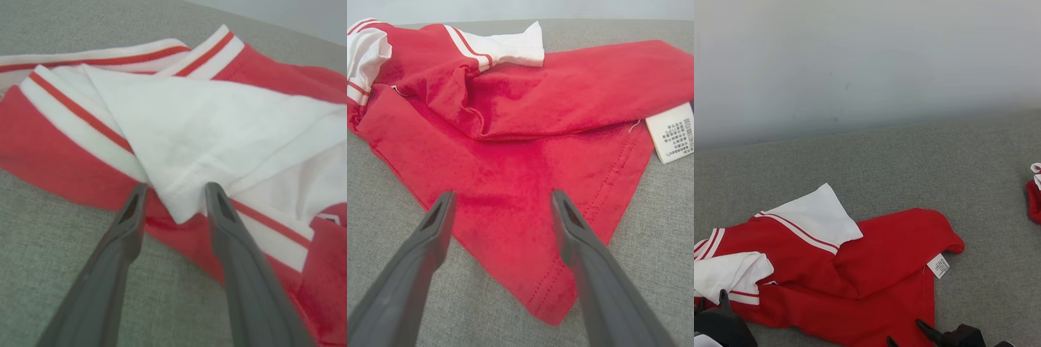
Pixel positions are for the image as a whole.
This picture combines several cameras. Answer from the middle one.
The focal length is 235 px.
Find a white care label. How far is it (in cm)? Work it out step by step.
Pixel: (675, 131)
Opposite edges: (666, 111), (684, 156)
Apparent span = sqrt((684 - 666)^2 + (156 - 111)^2) = 48 px
Physical span ≈ 3.2 cm
Depth = focal length * physical span / apparent span = 235 * 3.2 / 48 = 15.7 cm
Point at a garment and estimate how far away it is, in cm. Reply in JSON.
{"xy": [515, 130], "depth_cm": 16.1}
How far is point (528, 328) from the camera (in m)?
0.120
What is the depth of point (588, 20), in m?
0.307
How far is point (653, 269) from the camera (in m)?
0.121
